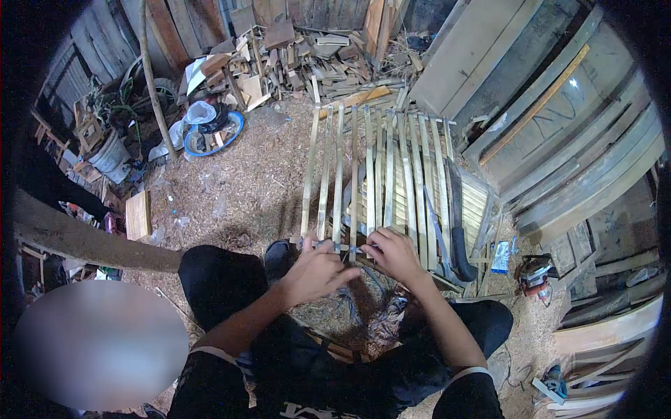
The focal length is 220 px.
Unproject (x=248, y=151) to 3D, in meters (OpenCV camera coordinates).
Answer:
(-0.503, -0.337, 1.025)

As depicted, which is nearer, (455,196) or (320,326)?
(455,196)

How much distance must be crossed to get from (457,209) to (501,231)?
0.629 metres

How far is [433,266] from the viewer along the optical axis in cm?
47.2

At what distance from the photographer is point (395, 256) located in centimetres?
39.1

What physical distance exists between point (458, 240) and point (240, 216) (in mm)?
844

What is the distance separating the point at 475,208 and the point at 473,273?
0.644 ft

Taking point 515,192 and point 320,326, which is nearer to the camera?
point 320,326

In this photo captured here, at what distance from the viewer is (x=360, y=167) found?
56.6 centimetres

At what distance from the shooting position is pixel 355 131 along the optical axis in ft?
2.043

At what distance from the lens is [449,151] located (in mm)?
590

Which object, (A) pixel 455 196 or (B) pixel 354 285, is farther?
(B) pixel 354 285

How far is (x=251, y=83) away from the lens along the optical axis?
1.050 m

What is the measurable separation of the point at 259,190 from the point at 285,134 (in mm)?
350

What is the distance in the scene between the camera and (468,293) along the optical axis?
31.25 inches

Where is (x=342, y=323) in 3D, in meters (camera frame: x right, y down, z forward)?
(-0.005, 0.408, 0.745)

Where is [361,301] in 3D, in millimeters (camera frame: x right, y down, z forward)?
(66, 326, 772)

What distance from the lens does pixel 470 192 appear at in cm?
55.7

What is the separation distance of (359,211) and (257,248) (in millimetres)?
506

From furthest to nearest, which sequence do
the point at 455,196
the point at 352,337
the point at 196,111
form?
the point at 196,111 → the point at 352,337 → the point at 455,196

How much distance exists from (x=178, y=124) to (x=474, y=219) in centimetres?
166.4

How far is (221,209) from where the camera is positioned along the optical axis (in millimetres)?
885

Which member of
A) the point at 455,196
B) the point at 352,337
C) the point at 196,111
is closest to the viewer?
the point at 455,196
